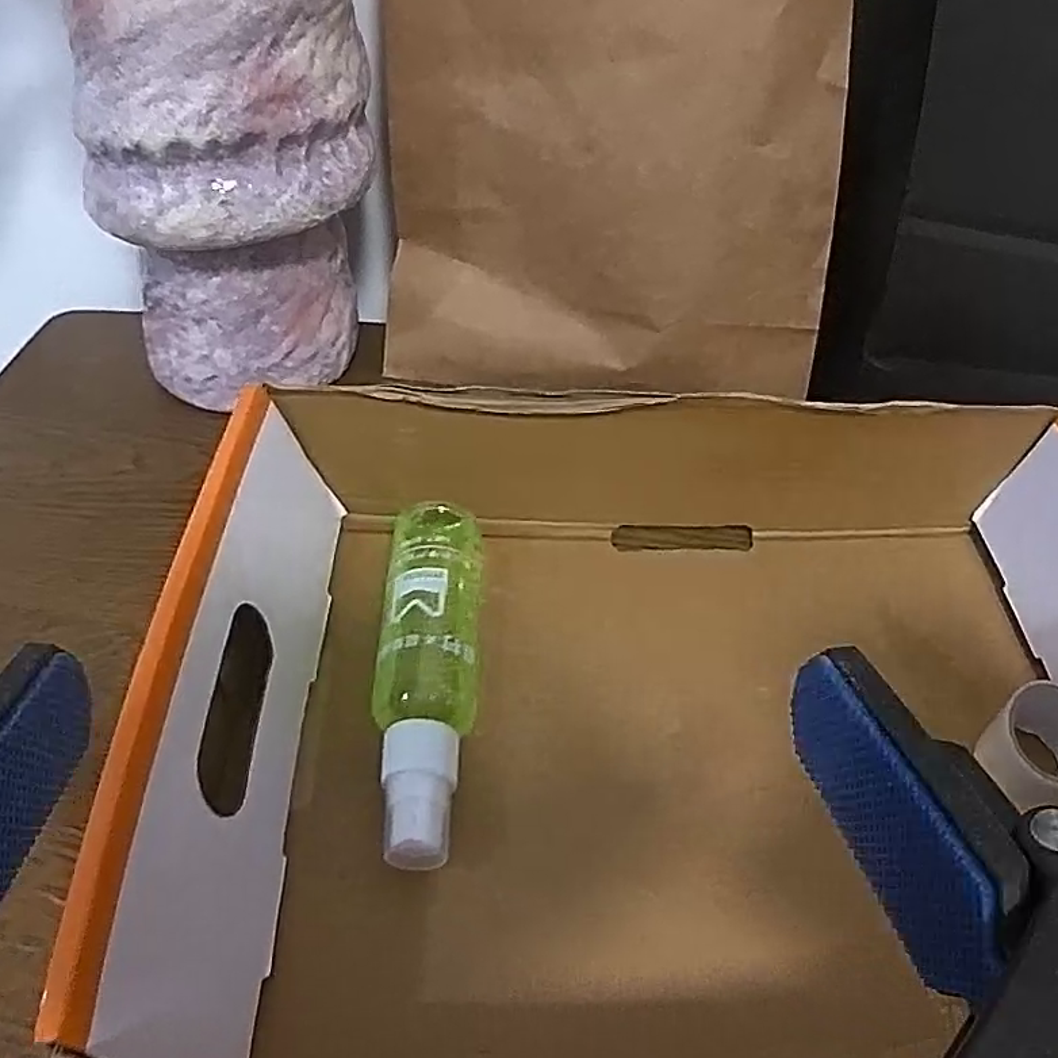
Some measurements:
(1) narrower than 10 millimeters, the green bottle?
Solution: nope
(2) Give the depth of the green bottle relative to the camera.
Solution: 258 millimeters
